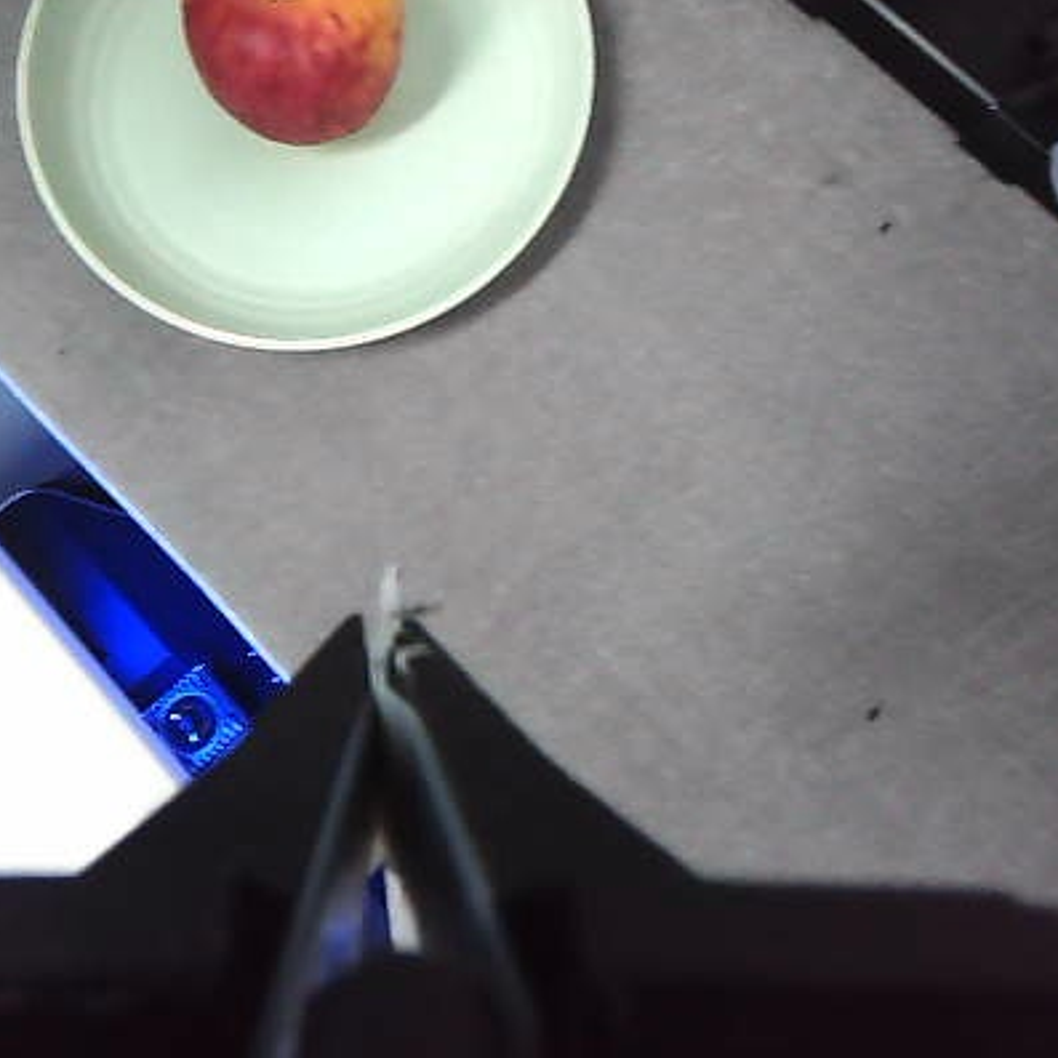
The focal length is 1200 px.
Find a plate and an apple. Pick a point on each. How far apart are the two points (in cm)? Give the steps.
Plate: pixel (251, 243), depth ~ 42.8 cm
Apple: pixel (294, 3), depth ~ 36.7 cm
Offset in the image plane ~ 6.7 cm
Depth offset = 42.8 - 36.7 = 6.1 cm
Straight-line distance = sqrt(offset in the image plane**2 + depth offset**2) = sqrt(6.7**2 + 6.1**2) = 9.1 cm
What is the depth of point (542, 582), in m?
0.41
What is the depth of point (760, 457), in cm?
41.1
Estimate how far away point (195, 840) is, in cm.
8.3
